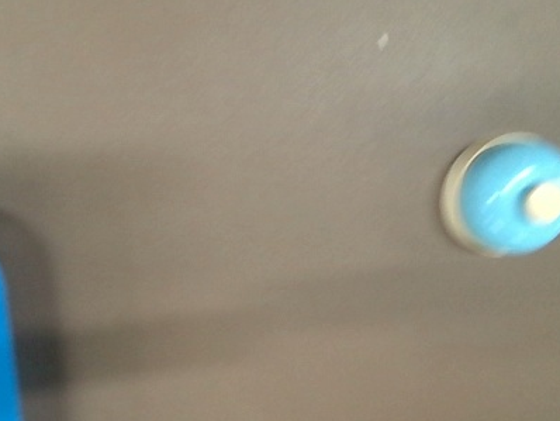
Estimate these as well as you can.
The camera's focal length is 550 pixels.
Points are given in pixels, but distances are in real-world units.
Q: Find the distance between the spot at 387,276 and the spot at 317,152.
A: ~8.0 cm.
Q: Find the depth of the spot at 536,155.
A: ~28.0 cm.
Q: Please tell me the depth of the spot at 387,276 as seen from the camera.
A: ~30.7 cm.
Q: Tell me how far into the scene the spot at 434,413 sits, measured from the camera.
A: ~32.5 cm.
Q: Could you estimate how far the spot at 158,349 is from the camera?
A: ~28.9 cm.
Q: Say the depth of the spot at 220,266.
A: ~28.8 cm.
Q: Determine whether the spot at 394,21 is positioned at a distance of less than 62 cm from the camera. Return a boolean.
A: True
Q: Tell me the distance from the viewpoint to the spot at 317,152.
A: ~28.9 cm.
